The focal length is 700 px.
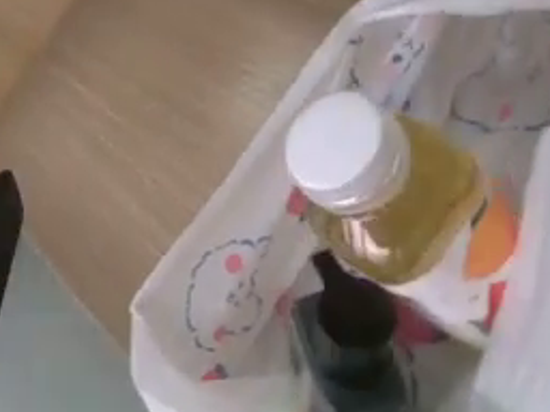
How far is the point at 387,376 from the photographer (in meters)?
0.31

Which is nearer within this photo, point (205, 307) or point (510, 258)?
point (510, 258)

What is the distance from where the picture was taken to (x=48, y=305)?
5.260 ft

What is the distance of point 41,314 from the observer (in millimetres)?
1598

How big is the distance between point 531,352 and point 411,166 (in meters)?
0.11

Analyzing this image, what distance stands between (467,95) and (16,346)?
143.1cm

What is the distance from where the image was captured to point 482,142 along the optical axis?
1.310 feet

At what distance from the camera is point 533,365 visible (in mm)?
309

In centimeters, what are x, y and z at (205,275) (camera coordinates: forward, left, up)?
(40.6, 4.1, -4.1)

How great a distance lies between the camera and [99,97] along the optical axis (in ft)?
2.00

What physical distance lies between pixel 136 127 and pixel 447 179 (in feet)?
1.16

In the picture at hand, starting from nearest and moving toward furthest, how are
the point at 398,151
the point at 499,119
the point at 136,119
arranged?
the point at 398,151 < the point at 499,119 < the point at 136,119

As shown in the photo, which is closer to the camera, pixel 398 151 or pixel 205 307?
pixel 398 151

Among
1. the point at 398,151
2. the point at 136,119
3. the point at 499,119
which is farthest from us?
the point at 136,119

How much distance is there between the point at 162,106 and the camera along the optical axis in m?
0.56

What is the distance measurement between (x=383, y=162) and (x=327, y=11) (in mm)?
299

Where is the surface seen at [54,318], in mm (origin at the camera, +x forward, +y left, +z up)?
(1575, 506, -258)

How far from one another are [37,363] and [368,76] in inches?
53.41

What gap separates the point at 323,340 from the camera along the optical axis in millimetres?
295

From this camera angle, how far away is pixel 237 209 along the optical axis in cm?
40.1

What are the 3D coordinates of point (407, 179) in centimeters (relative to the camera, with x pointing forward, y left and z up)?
(25.7, -4.7, 1.0)

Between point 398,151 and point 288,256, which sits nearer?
point 398,151

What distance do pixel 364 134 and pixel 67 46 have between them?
50.3 cm
